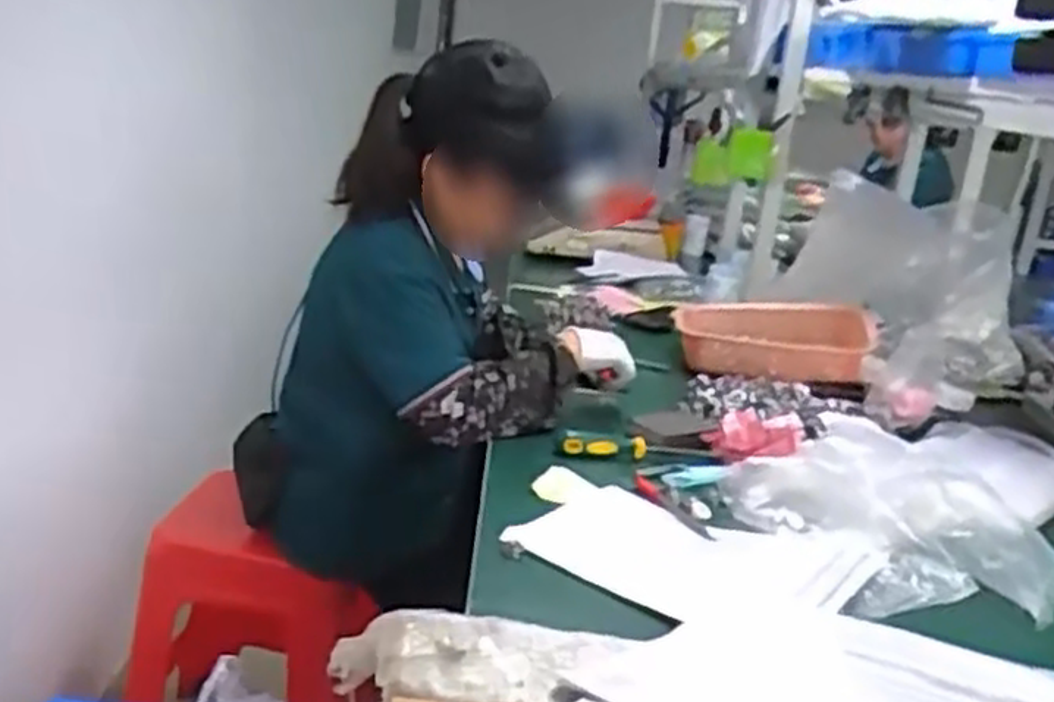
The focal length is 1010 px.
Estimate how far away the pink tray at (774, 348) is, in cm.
154.1
